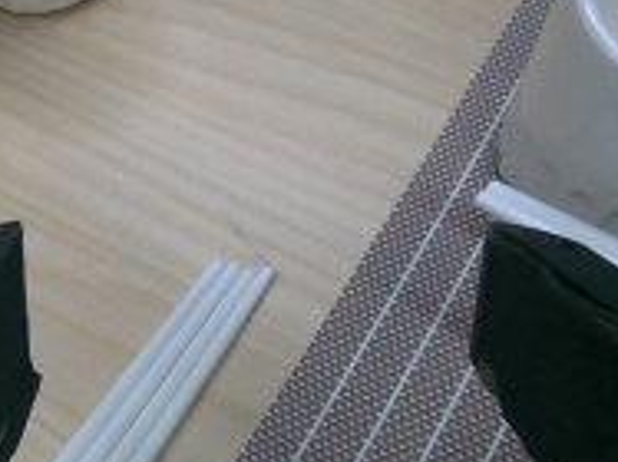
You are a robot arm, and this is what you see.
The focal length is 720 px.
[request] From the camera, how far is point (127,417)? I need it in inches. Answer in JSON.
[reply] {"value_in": 7.1}
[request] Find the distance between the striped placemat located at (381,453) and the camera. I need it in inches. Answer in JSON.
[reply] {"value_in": 7.1}
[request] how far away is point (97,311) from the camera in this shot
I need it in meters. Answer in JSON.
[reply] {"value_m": 0.193}
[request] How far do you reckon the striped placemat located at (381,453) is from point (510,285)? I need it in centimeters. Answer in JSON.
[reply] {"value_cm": 9.9}
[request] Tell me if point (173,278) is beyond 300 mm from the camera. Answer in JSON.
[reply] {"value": false}
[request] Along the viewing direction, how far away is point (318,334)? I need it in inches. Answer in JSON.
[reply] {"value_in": 7.6}
